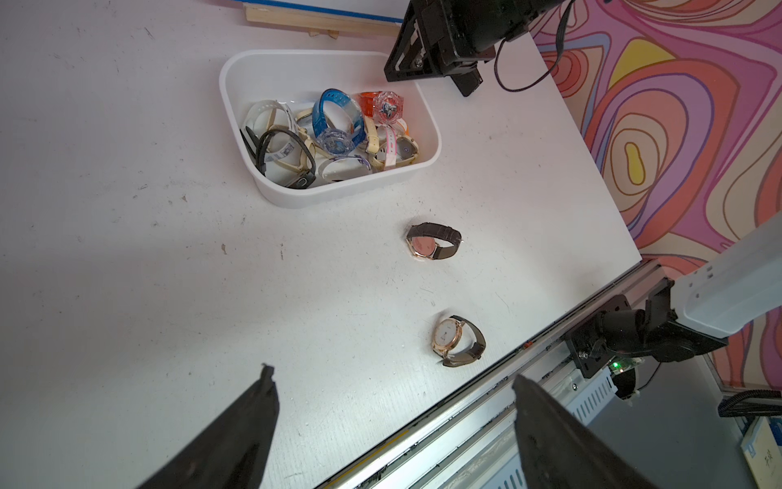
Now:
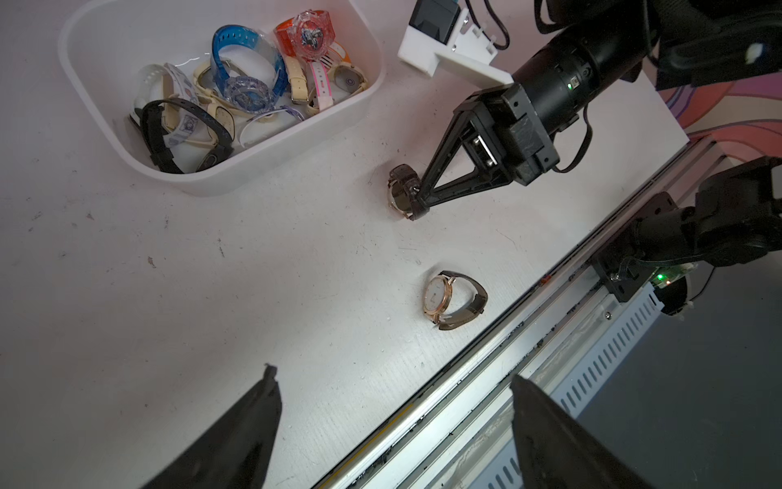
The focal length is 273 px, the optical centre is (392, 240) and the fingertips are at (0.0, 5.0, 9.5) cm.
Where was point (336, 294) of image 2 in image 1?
[365, 314]
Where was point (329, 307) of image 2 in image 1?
[358, 323]
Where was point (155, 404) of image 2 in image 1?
[197, 374]
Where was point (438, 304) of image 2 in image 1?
[448, 342]
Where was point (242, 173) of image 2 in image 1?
[318, 198]
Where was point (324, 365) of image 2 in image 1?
[344, 374]
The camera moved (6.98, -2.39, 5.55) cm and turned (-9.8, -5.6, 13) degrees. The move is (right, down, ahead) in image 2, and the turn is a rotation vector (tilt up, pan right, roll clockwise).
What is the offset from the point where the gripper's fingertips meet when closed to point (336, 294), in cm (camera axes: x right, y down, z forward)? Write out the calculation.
Same point in image 1: (365, 314)
Lens distortion: small
Corrected for the turn = (365, 314) rotated by (9.8, 5.6, -13) degrees = (404, 267)
Disparity in x = 404 - 336 = 68 px
Pixels from centre = 404 - 392 = 12 px
Depth = (focal length * move right - pixels from centre * move ahead) / disparity = (273 * 6.98 - 12 * 5.55) / 68 = (1905.54 - 66.6) / 68 = 1838.94 / 68 = 27.0 cm
Right of the camera ≈ -5.5 cm
Down from the camera ≈ 5.1 cm
From the fingertips = (right, down, depth) - fingertips = (-5.5, 5.1, 27.0) - (0.0, 5.0, 9.5) = (-5.5, 0.1, 17.5) cm
Between the fingers? no
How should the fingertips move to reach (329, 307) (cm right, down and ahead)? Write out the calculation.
Same point in image 1: (358, 323)
Lens distortion: small
Corrected for the turn = (358, 323) rotated by (9.8, 5.6, -13) degrees = (399, 276)
Disparity in x = 399 - 329 = 70 px
Pixels from centre = 399 - 392 = 7 px
Depth = (focal length * move right - pixels from centre * move ahead) / disparity = (273 * 6.98 - 7 * 5.55) / 70 = (1905.54 - 38.85) / 70 = 1866.69 / 70 = 26.7 cm
Right of the camera ≈ -6.1 cm
Down from the camera ≈ 6.1 cm
From the fingertips = (right, down, depth) - fingertips = (-6.1, 6.1, 26.7) - (0.0, 5.0, 9.5) = (-6.1, 1.1, 17.2) cm
Between the fingers? no
